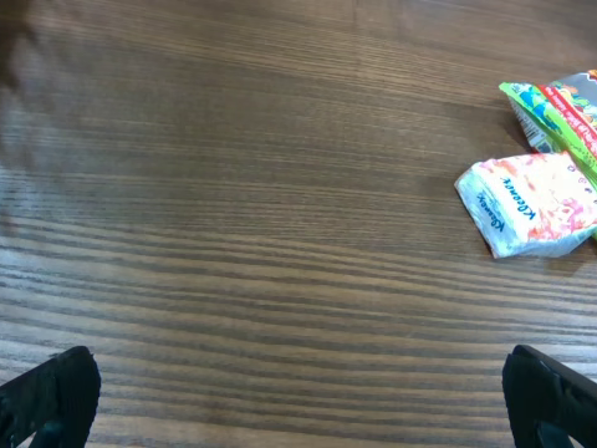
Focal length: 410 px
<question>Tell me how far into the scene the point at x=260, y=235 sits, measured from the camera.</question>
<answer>Approx. 21.8 cm.</answer>
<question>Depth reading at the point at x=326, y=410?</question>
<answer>Approx. 18.9 cm.</answer>
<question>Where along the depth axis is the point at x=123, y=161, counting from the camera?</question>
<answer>Approx. 22.1 cm.</answer>
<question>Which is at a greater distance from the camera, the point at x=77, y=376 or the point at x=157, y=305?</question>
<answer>The point at x=157, y=305.</answer>
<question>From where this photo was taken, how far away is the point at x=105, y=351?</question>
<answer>Approx. 18.1 cm.</answer>
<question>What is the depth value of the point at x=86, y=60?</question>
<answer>Approx. 24.3 cm.</answer>
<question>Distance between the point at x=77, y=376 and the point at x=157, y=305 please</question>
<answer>Approx. 10.7 cm.</answer>
